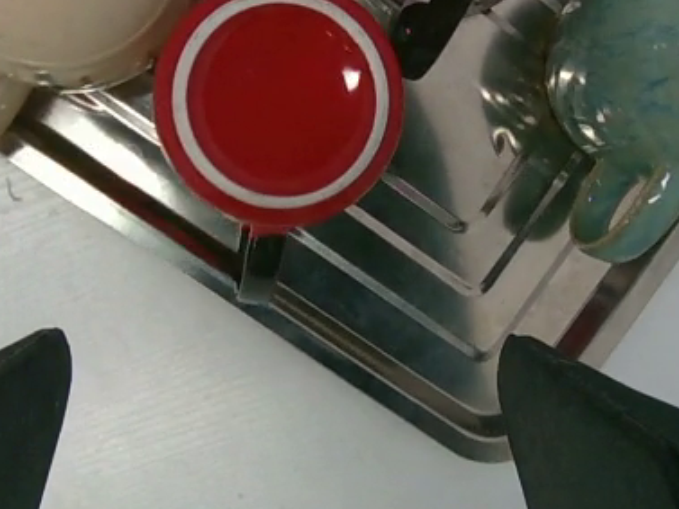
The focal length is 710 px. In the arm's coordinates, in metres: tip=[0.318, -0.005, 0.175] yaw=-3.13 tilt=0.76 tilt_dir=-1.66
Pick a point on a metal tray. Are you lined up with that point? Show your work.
Metal tray: pixel (402, 294)
Spot straight below the gripper: (258, 270)
Offset right in the image ≈ 0.069 m
Offset up in the image ≈ -0.018 m
Image right, in the arm's axes = (cos(yaw), sin(yaw)) = (cos(-3.13), sin(-3.13)) = (-1.000, -0.012)
Image up, in the arm's axes = (-sin(yaw), cos(yaw)) = (0.012, -1.000)
Move = offset right × image right + offset up × image up = 0.069 × (-1.000, -0.012) + (-0.018) × (0.012, -1.000) = (-0.069, 0.017) m
Target = tip + move = (0.318, -0.005) + (-0.069, 0.017) = (0.249, 0.012) m
Length of the move = √((-0.069)² + 0.017²) = 0.071 m
Lined up (within 0.02 m)? 0.071 ≥ 0.02, so no
